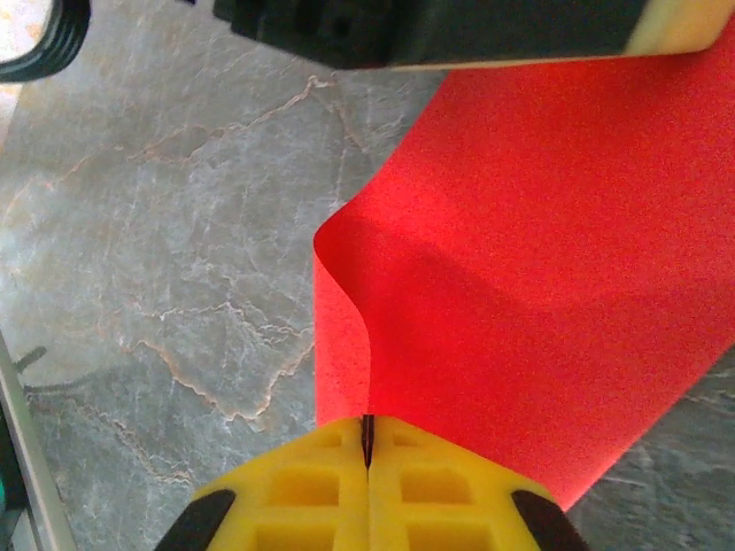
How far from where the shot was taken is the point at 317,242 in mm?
148

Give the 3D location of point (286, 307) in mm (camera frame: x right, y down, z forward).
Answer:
(-29, 12, 155)

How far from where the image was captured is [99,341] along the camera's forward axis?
24.1 centimetres

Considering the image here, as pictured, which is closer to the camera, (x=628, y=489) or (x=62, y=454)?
(x=628, y=489)

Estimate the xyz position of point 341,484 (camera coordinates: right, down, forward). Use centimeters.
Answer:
(-0.5, 3.2, 6.6)

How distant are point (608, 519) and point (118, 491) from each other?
0.205 metres

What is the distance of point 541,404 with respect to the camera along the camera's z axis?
97 millimetres

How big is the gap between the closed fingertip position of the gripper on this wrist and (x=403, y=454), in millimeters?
21

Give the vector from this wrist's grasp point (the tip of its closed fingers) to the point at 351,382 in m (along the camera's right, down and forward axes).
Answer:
(-0.006, -0.003, 0.037)

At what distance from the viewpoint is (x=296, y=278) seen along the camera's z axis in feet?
0.506

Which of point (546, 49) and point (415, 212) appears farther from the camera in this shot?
point (415, 212)

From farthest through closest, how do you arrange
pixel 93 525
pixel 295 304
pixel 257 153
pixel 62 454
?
pixel 62 454
pixel 93 525
pixel 257 153
pixel 295 304

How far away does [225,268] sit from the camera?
18.0 cm

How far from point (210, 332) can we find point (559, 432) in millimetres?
135

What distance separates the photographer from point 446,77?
128mm

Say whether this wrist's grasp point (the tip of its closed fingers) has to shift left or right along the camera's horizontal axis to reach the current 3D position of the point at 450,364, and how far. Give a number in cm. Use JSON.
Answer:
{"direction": "right", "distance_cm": 1.9}

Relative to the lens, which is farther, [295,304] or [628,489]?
[295,304]

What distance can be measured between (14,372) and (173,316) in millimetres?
209

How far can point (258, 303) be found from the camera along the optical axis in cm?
16.4

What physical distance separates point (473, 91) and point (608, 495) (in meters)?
0.100

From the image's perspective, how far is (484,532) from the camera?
0.189 feet

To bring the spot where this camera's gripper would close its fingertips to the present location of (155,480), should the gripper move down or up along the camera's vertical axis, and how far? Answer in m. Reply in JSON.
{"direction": "down", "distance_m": 0.052}

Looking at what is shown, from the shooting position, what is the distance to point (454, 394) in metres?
0.109

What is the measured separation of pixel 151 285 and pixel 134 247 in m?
0.032

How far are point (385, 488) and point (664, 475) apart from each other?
0.187 ft

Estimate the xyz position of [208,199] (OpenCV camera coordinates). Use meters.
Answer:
(-0.072, -0.032, 0.197)

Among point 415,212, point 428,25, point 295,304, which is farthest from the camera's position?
point 295,304
